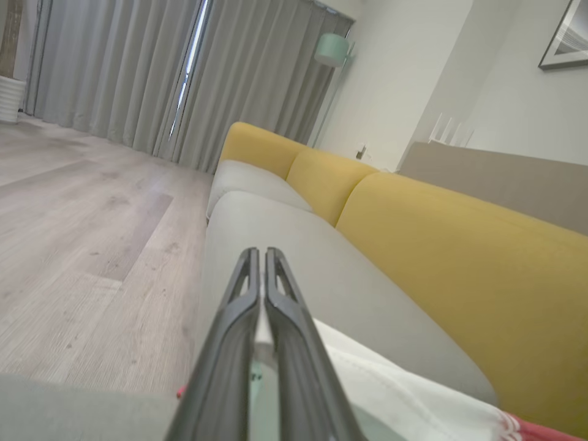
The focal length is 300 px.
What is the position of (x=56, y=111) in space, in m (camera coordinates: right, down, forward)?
(-2.429, -1.132, 2.809)

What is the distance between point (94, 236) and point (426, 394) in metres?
1.365

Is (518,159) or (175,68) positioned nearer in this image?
(518,159)

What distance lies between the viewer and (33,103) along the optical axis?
8.950 ft

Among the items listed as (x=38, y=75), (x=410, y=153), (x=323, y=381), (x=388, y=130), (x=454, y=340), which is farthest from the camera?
(x=38, y=75)

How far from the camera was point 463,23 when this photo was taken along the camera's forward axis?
5.458 feet

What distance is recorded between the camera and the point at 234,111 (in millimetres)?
3278

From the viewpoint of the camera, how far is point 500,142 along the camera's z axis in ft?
5.144

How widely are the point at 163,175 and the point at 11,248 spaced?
1720mm

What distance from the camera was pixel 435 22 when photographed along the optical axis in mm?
1920

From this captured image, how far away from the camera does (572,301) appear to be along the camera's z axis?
609mm

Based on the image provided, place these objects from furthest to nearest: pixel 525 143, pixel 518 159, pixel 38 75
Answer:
1. pixel 38 75
2. pixel 525 143
3. pixel 518 159

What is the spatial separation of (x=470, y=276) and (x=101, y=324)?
1.002 metres

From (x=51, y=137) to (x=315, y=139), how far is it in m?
2.499

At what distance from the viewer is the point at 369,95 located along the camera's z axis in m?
2.444

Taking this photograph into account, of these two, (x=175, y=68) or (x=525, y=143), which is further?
(x=175, y=68)

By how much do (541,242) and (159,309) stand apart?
40.93 inches

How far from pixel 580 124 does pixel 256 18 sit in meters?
2.899

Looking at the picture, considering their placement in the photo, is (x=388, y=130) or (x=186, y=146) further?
(x=186, y=146)

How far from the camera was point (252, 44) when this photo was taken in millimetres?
3134

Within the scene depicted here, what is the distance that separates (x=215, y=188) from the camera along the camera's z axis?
169.7 centimetres

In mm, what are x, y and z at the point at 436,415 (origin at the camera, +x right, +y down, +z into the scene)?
(58, 80, 124)

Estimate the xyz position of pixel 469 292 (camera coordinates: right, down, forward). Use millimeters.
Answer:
(447, 186, 805)
